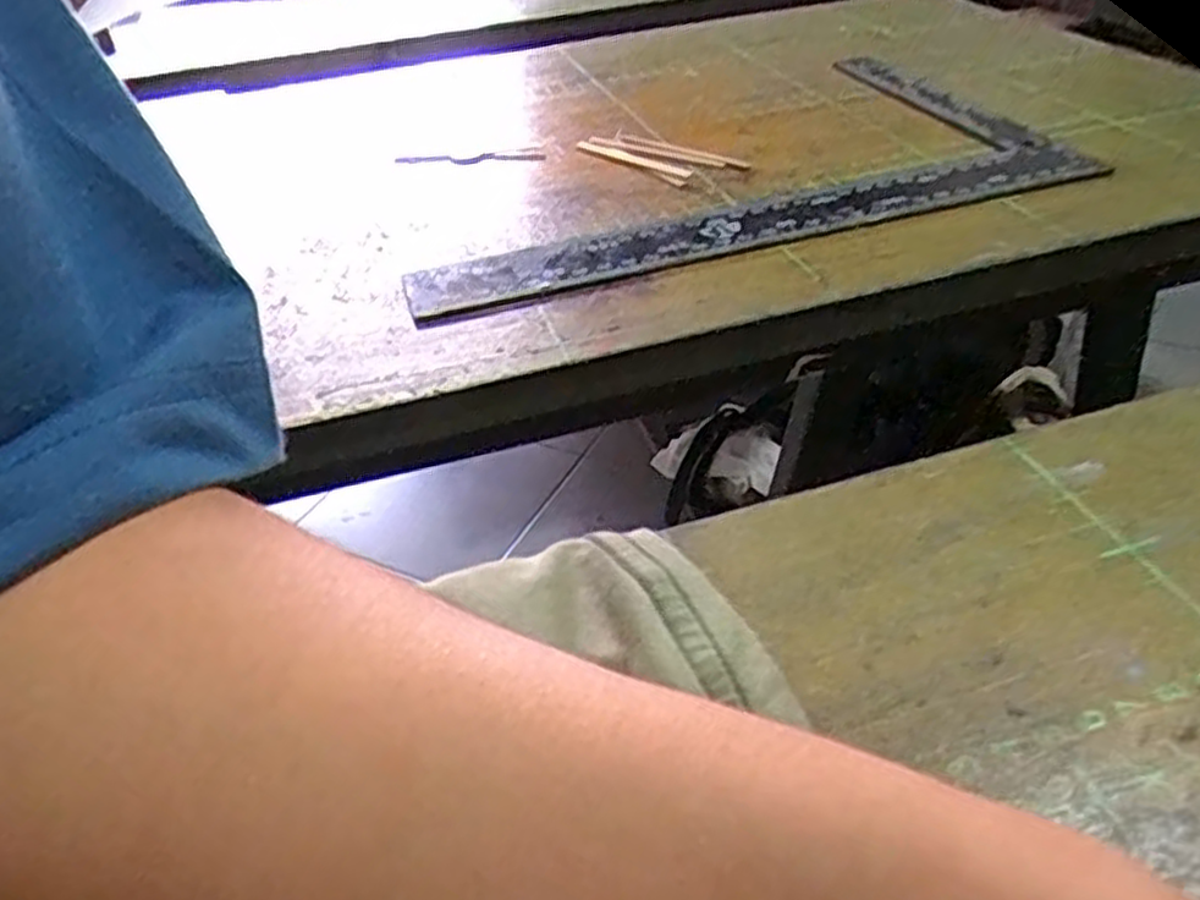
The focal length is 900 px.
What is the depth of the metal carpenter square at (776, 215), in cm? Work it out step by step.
Endpoints: (407, 311), (1100, 160)
Physical size ≈ 35.4 cm
Size in the image = √((1100 − 407)² + (311 − 160)²) = 709 px
Distance from the camera = focal length × physical size ÷ size in the image = 900 × 35.4 ÷ 709 = 44.9 cm
